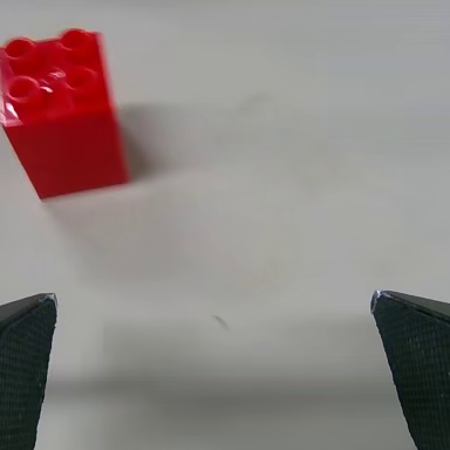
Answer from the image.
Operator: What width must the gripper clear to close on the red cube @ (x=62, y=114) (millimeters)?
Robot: roughly 31 mm
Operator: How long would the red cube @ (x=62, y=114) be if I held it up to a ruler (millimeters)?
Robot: About 47 mm, I think.
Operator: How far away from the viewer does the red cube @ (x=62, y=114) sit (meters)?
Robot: Somewhere near 0.130 m.
